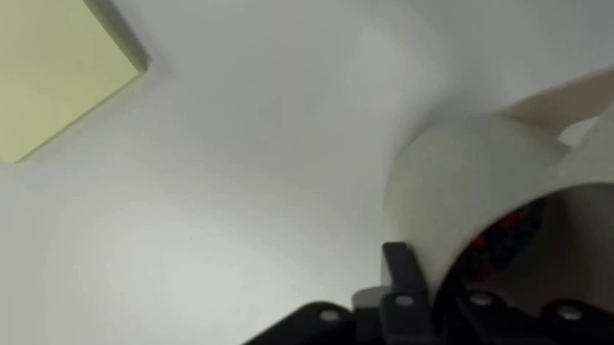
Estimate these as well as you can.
**Question:** What's farther from the viewpoint: the spot at pixel [463, 83] or the spot at pixel [275, 279]?
**Answer:** The spot at pixel [275, 279]

**Question:** Identify whichever of the spot at pixel [49, 7] and the spot at pixel [489, 213] lies farther from the camera.
**Answer:** The spot at pixel [49, 7]

**Question:** I want to know how far the spot at pixel [263, 65] is from the camera.
**Answer:** 23.6 centimeters

